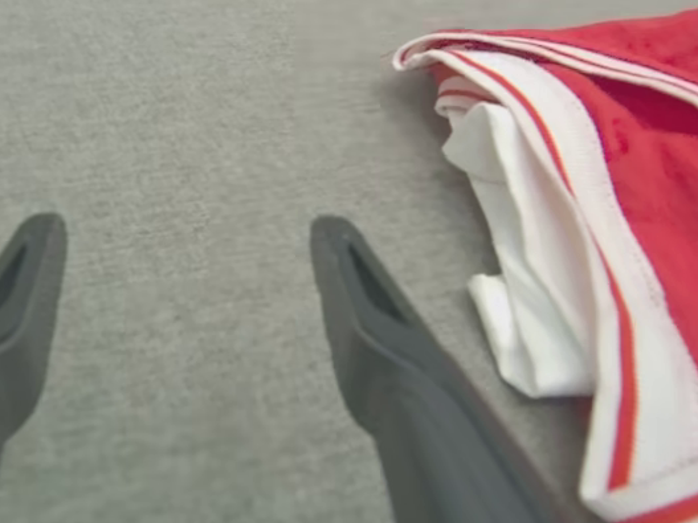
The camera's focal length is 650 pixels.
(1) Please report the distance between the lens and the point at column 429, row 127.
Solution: roughly 8.2 inches
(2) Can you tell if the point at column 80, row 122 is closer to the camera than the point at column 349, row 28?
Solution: yes
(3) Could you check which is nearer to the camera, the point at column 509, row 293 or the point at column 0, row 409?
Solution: the point at column 0, row 409
